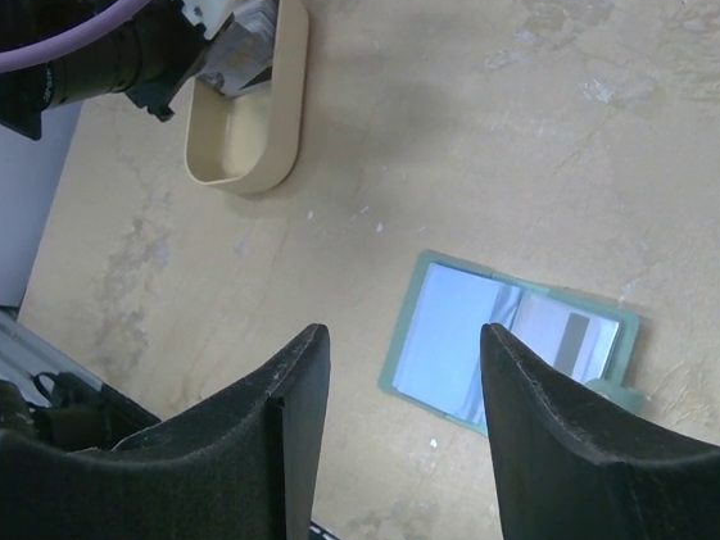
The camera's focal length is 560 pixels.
The surface at (361, 402) — depth?
a: 22.2 cm
b: 11.8 cm
c: 41.8 cm
d: 78.6 cm
=> c: 41.8 cm
Say which is nearer to the lens: the surface at (9, 141) or the surface at (81, 4).
a: the surface at (81, 4)
b: the surface at (9, 141)
=> a: the surface at (81, 4)
Tell me how far into the scene the surface at (126, 155) sits, measured from the camera.
a: 38.8 cm
b: 64.1 cm
=> b: 64.1 cm
Tell me the distance from the camera to the surface at (324, 348).
a: 6.2 cm
b: 2.9 cm
c: 13.7 cm
d: 1.3 cm
=> c: 13.7 cm
What's the camera depth reading for the surface at (69, 200)?
a: 139.3 cm
b: 69.4 cm
=> b: 69.4 cm
Find the distance between the surface at (656, 212) and the camera.
a: 47.3 cm
b: 32.0 cm
c: 70.0 cm
=> b: 32.0 cm
Find the distance between the surface at (324, 348) and the surface at (361, 402).
a: 29.3 cm
b: 49.3 cm
=> a: 29.3 cm
